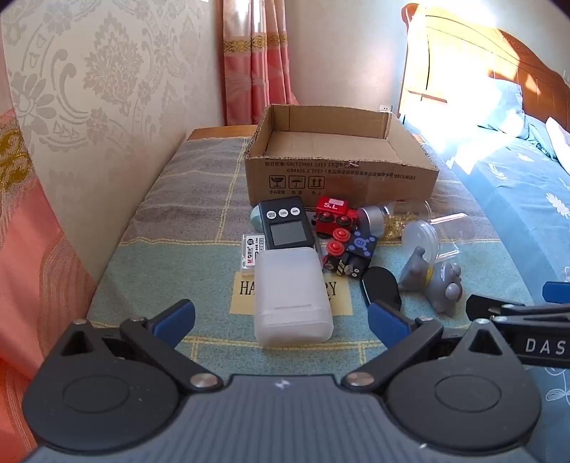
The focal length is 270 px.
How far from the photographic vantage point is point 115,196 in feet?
1.03

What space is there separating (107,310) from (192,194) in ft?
0.67

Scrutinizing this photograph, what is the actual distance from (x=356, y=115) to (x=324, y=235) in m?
0.31

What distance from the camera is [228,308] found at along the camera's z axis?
0.25 m

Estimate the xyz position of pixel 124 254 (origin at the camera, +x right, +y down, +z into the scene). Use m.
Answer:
(-0.202, 0.019, 0.299)

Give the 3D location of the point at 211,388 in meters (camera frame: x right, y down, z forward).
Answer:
(-0.017, 0.037, 0.057)

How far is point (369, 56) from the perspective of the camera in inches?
47.13

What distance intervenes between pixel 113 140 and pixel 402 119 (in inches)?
56.71

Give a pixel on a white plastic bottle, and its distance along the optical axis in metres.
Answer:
(292,295), 0.215 metres

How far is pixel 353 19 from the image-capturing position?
1039mm

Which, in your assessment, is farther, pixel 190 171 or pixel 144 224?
pixel 190 171

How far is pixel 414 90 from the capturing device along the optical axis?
115.9cm

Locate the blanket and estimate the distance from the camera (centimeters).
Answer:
(171,270), 28.5 centimeters

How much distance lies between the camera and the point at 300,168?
0.31 m

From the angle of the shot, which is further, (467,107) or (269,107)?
(467,107)

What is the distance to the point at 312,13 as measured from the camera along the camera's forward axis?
103.2 centimetres

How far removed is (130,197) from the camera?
1.159ft

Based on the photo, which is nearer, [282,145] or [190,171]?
[190,171]

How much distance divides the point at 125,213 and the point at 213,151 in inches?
8.10
